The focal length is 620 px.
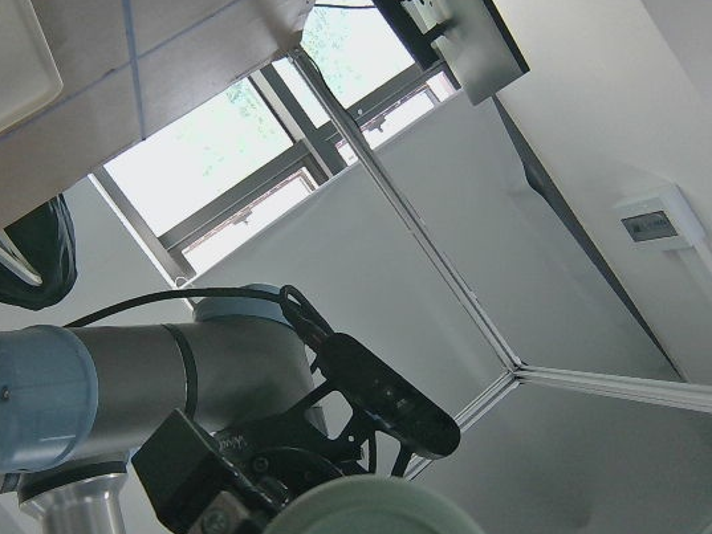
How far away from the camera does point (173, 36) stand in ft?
2.98

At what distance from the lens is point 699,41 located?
1.99 metres

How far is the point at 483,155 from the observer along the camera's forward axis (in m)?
2.88

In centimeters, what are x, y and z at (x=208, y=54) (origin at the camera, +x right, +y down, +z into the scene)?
(-25.6, -36.9, 107.1)

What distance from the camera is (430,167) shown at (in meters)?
2.81

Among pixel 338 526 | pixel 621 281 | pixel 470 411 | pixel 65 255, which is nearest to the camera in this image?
pixel 338 526

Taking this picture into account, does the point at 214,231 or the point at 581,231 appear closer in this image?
the point at 214,231

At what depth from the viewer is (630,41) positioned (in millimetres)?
2136

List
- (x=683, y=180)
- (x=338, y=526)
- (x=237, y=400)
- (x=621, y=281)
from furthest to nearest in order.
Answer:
(x=621, y=281) → (x=683, y=180) → (x=237, y=400) → (x=338, y=526)

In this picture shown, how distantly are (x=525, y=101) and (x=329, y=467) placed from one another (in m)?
2.73

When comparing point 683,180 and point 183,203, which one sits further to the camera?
point 183,203

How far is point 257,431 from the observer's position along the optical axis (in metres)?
0.31

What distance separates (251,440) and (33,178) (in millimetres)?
937

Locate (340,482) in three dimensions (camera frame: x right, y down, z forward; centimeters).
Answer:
(-0.5, 6.2, 17.5)

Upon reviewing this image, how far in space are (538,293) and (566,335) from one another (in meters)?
0.24

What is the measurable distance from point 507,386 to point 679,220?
1.36 m

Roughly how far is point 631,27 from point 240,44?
60.37 inches

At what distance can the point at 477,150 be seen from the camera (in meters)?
2.88

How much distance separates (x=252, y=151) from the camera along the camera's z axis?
2696 millimetres

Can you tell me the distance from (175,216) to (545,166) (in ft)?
5.59

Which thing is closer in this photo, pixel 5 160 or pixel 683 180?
pixel 5 160

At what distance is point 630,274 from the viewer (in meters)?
2.87

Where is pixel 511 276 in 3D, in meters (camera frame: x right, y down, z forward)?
(0.709, 0.043, 2.854)
